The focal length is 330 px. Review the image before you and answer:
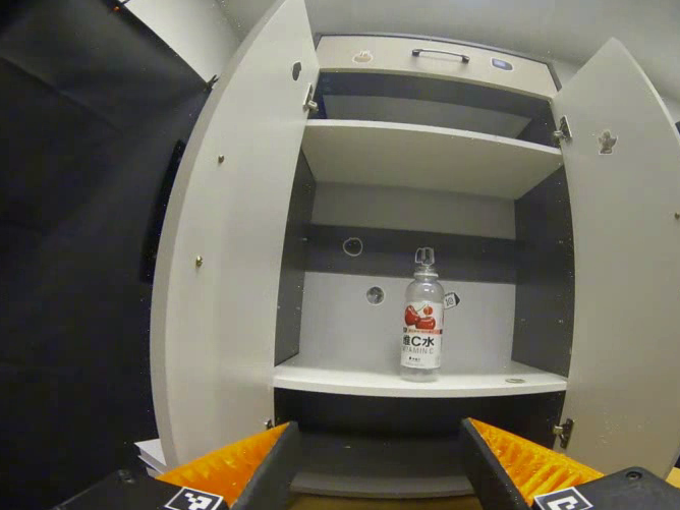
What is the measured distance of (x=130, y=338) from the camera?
30.99 inches

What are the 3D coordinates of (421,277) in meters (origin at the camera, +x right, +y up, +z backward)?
(0.122, -0.037, -0.474)

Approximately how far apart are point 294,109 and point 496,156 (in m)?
0.357

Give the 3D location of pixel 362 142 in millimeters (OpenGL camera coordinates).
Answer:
(35, 228, -546)

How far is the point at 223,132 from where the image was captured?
0.236 metres

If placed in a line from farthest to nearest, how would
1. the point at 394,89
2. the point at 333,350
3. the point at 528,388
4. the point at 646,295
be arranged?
the point at 333,350, the point at 394,89, the point at 528,388, the point at 646,295

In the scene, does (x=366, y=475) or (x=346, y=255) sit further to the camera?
(x=346, y=255)

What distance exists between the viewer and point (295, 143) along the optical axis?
0.469 m

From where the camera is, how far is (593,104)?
0.337 metres

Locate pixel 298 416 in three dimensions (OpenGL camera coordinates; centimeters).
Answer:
(-10.4, -40.8, -64.5)

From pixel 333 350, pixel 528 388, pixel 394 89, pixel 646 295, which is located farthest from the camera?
pixel 333 350

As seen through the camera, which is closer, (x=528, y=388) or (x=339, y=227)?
(x=528, y=388)

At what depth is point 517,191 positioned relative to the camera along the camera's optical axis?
64.3 centimetres

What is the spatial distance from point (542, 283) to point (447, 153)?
334 millimetres

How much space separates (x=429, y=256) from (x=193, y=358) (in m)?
0.578

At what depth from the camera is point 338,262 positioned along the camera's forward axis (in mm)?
710

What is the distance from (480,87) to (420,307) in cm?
49.5

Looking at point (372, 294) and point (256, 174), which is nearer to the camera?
point (256, 174)

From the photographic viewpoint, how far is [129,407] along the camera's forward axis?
0.709m

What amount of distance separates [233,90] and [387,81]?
437mm

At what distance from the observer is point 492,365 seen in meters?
0.599

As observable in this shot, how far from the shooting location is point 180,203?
193 millimetres

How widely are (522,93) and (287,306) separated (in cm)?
65.2
